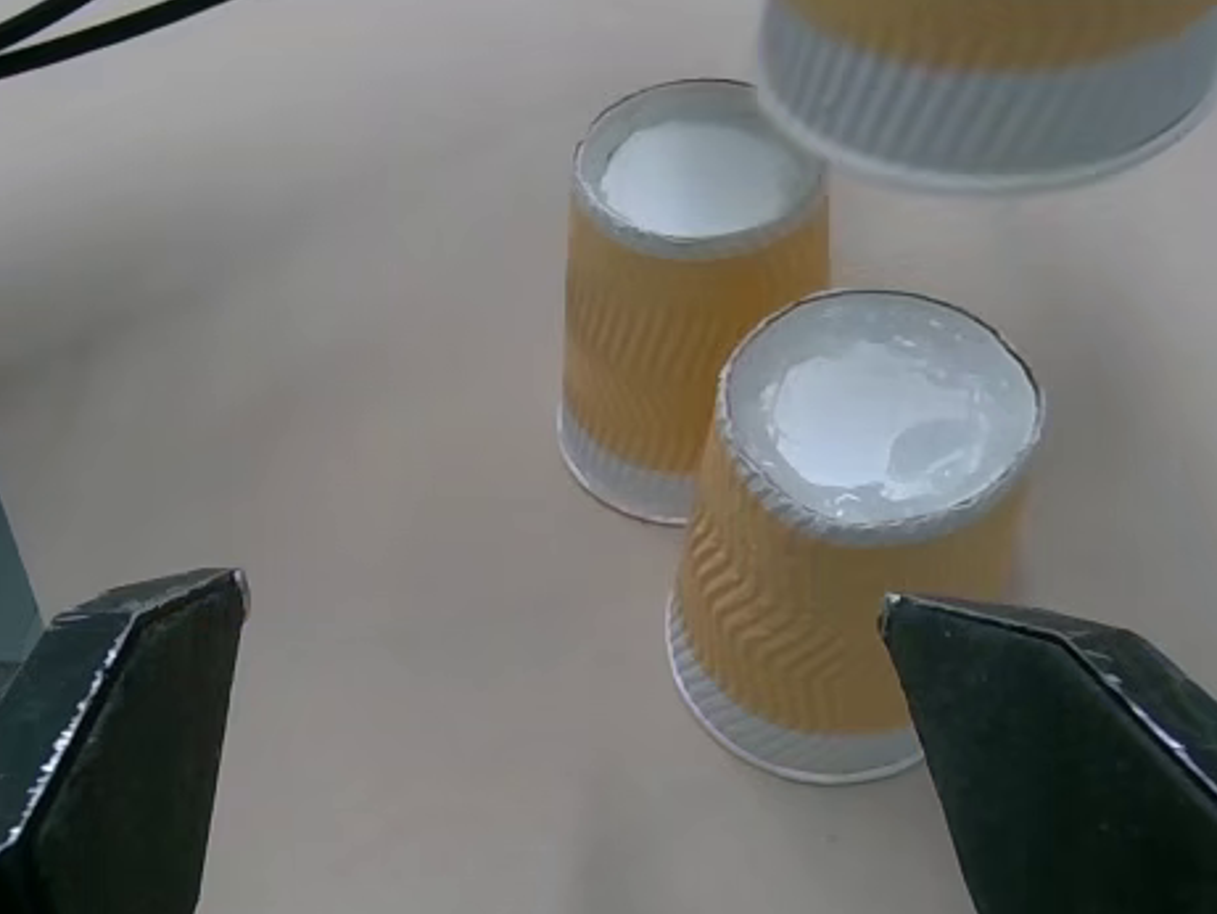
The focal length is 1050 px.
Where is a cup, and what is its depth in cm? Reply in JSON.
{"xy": [877, 429], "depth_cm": 17.0}
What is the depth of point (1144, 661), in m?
0.07
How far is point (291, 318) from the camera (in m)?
0.32
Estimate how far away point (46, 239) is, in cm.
35.9
